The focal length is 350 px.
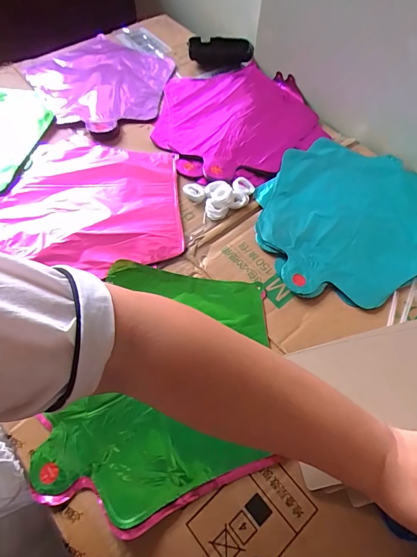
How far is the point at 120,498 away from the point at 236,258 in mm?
262

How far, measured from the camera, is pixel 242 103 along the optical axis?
566 millimetres

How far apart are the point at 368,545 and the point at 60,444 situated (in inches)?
10.66

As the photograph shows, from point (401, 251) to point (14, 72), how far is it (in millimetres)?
656

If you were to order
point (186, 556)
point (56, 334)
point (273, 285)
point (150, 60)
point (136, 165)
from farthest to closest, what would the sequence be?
1. point (150, 60)
2. point (136, 165)
3. point (273, 285)
4. point (186, 556)
5. point (56, 334)

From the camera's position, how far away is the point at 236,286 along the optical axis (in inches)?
15.42

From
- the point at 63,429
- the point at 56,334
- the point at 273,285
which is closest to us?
the point at 56,334

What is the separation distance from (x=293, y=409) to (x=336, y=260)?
0.758ft

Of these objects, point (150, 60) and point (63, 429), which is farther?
point (150, 60)

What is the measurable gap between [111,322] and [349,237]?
1.111 ft

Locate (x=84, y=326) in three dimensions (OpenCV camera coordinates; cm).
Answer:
(-6.7, 2.5, 18.7)

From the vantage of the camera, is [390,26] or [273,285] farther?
[390,26]

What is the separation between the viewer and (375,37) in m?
0.66

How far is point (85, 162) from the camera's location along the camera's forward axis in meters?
0.48

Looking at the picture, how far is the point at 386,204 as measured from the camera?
0.47 meters

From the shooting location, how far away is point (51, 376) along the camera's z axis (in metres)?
0.18

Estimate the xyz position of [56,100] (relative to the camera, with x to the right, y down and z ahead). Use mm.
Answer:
(-236, -277, 537)

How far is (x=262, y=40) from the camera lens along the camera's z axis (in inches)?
23.97

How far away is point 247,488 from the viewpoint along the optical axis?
0.992 feet

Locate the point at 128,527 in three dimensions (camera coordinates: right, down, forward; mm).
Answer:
(-64, 198, 281)

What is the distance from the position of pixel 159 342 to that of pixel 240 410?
71mm

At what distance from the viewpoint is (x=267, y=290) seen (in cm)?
39.3
